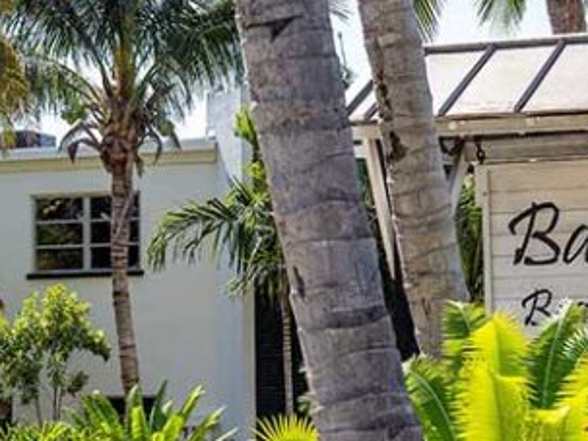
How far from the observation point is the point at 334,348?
247 inches

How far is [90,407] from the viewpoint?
2435 centimetres

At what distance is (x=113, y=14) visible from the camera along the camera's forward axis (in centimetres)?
3213

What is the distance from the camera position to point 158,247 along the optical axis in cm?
3304

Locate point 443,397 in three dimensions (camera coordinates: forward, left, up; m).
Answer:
(9.31, -0.76, -0.90)

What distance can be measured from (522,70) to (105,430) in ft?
42.8

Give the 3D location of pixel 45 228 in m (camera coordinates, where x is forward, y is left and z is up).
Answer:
(36.46, 4.92, -0.15)

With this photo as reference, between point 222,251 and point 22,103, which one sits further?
point 222,251

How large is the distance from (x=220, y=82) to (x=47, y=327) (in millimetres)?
5364

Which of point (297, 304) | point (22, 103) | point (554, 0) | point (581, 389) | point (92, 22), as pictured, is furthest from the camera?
point (92, 22)

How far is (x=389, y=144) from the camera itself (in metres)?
10.0

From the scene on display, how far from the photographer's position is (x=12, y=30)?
32.5 meters

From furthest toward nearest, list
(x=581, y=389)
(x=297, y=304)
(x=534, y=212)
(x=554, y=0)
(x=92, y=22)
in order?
(x=92, y=22), (x=554, y=0), (x=534, y=212), (x=581, y=389), (x=297, y=304)

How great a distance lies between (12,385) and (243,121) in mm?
6553

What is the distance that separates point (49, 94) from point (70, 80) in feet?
1.52

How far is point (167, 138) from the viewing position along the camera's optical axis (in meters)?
35.2

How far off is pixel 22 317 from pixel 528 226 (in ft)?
75.8

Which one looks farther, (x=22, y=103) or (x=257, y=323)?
(x=257, y=323)

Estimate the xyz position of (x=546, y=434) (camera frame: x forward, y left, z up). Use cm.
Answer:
(862, -119, -100)

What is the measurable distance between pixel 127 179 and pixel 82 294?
12.3 ft

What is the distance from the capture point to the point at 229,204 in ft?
106

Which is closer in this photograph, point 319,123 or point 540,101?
point 319,123

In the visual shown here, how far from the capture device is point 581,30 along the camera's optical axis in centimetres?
1738
